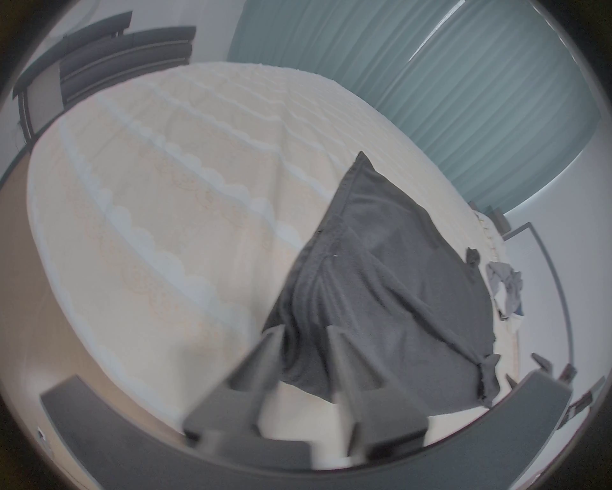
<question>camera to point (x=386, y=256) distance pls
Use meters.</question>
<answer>0.170</answer>
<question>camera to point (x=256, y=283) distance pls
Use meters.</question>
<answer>0.109</answer>
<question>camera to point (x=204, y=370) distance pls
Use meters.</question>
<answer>0.073</answer>
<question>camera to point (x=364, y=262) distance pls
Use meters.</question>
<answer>0.151</answer>
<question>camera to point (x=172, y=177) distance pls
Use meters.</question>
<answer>0.111</answer>
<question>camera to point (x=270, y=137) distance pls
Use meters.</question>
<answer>0.187</answer>
